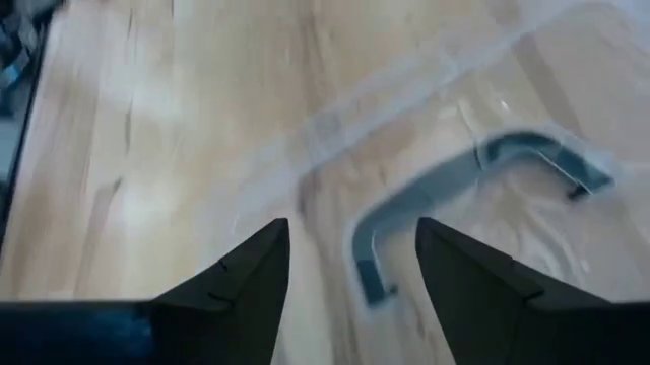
**Camera-wise, the handle at 458,188 or the point at 304,38, which is closer?**
the handle at 458,188

**Please report the distance between the lens and the point at 647,40.**
0.140m

**What is the Euclidean distance between the point at 204,75 and the handle at 458,188?**
0.199m

**Which is closer: the point at 302,180, the point at 148,85?**
the point at 302,180

